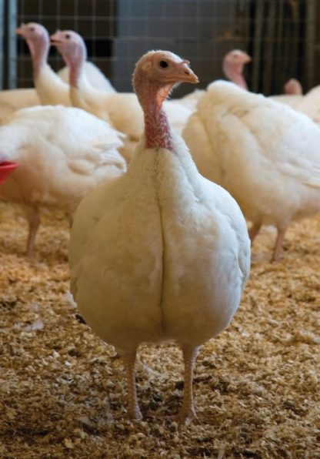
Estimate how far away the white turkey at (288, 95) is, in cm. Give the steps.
Endpoints: (274, 99), (296, 79)
Actual span ≈ 28.7 cm
Apparent span = √((296 - 274)² + (99 - 79)²) = 30 px
Focal length ≈ 810 px
Depth = focal length · actual span / apparent span = 810 · 28.7 / 30 = 774.9 cm
